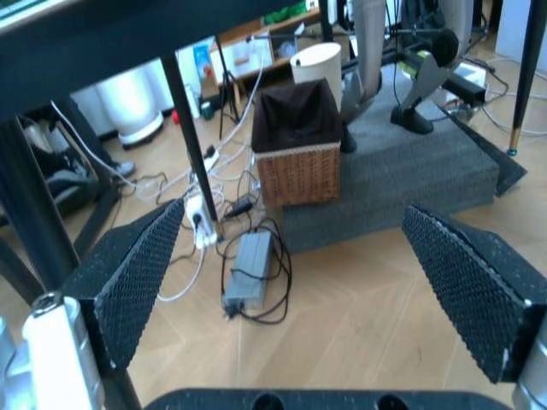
For my depth test, please say which of pixel (122, 145) and pixel (287, 236) is the farther object.
Pixel (122, 145).

For this image, is the wicker basket seen at (295, 154) less than 220 cm away from the camera? Write 1 for yes and 0 for no.
1

Is pixel (353, 97) less than 40 cm away from where the picture was taken? Write 1 for yes and 0 for no.
0

